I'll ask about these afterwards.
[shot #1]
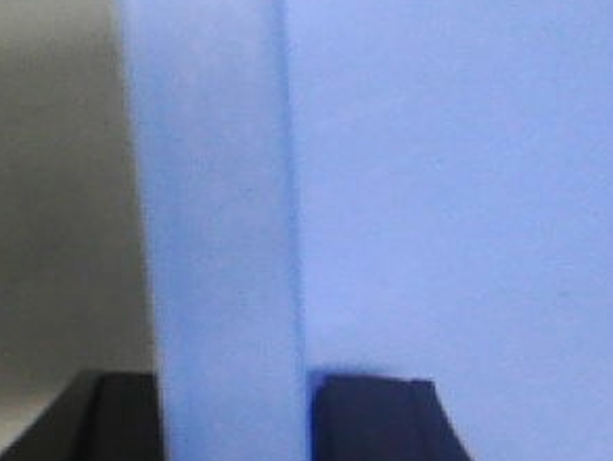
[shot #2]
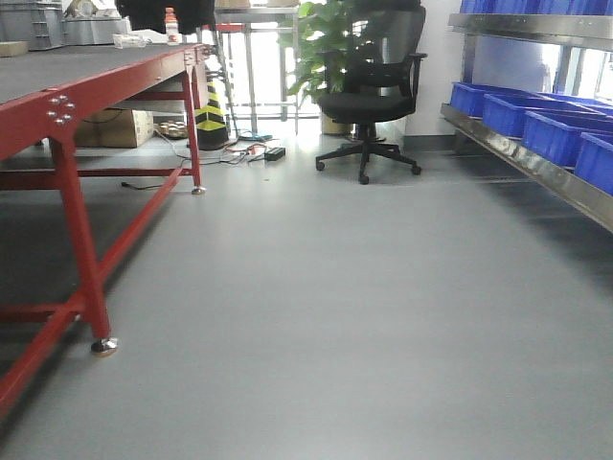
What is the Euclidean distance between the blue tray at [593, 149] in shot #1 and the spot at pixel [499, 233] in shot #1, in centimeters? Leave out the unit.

1.7

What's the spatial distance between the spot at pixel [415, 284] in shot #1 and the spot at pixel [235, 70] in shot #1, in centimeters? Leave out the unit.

7.1

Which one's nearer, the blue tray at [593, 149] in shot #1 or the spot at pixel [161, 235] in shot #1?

spot at pixel [161, 235] in shot #1

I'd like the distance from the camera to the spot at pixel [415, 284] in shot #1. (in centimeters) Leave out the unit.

14.1

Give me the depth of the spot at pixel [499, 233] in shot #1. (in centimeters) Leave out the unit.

14.1

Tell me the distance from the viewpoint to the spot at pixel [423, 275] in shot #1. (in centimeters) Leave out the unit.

14.1

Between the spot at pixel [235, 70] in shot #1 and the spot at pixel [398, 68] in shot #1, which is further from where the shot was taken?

spot at pixel [398, 68] in shot #1

